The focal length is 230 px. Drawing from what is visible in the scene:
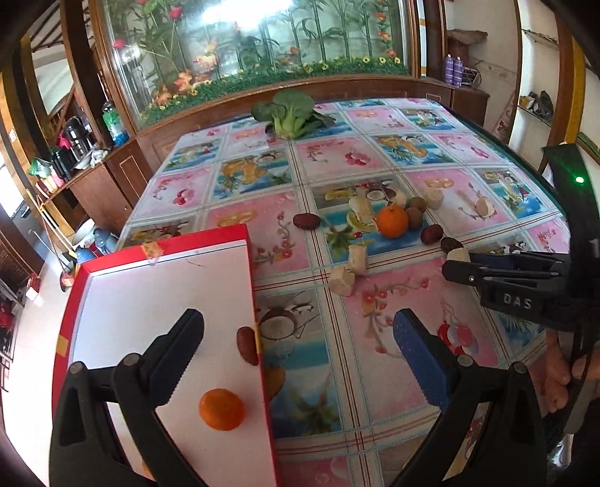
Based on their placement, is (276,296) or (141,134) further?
(141,134)

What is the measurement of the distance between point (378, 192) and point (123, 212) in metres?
1.546

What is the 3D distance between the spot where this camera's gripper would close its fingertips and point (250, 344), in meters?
0.061

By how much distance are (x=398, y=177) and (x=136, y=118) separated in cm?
145.4

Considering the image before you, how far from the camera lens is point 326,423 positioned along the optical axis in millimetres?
127

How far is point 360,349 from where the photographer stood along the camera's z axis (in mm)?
162

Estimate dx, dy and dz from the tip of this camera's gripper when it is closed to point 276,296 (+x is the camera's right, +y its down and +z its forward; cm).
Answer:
(-1.9, 1.0, 7.4)

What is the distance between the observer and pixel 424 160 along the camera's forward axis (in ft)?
1.048

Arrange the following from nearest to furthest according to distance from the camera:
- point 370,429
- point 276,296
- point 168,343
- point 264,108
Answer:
point 168,343 → point 370,429 → point 276,296 → point 264,108

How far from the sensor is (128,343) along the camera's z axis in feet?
0.563

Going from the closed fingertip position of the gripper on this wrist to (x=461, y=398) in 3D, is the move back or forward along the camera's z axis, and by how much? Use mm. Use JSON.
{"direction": "back", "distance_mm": 87}

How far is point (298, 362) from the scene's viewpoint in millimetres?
163

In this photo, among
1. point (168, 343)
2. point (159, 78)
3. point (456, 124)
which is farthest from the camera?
point (159, 78)

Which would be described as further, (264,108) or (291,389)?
(264,108)

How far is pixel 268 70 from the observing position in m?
0.990

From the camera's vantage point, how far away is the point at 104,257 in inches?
8.73

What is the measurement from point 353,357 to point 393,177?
0.247m

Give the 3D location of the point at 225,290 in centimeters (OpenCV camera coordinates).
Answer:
(-6.8, 4.2, 20.9)

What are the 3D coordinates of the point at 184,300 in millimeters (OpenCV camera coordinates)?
(-112, 53, 204)

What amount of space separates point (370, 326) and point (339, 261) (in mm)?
72

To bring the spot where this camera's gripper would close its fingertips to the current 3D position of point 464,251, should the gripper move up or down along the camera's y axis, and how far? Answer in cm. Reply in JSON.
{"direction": "up", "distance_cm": 3.1}

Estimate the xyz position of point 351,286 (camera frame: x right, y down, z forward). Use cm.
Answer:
(4.5, 3.3, 18.5)

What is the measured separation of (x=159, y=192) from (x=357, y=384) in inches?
16.49

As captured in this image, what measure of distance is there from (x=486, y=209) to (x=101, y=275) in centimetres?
51.8

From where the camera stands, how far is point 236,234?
0.779ft

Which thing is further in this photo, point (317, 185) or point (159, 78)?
point (159, 78)

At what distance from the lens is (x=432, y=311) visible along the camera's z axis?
0.168m
